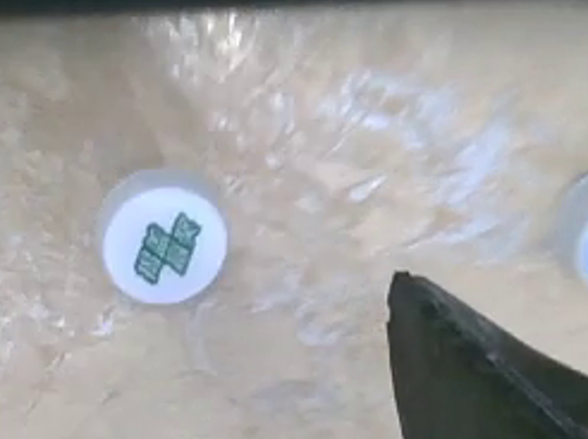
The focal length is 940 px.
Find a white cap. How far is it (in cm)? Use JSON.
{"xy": [161, 218], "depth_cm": 21.2}
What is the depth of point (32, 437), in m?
0.23
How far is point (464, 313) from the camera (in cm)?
12.4
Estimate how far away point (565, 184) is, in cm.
24.5
